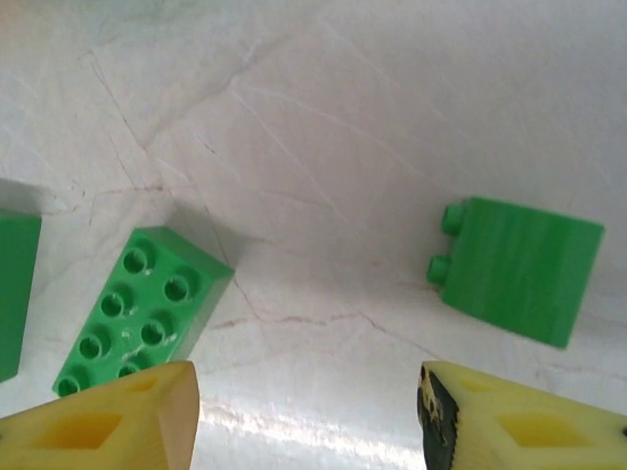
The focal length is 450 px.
Query: From the camera's view, compared with the green brick at 162,291, is the green lego at 516,268 right or left?
Result: right
Query: To widen the gap from the green lego at 516,268, which vertical direction should the gripper move in the picture?
Result: down
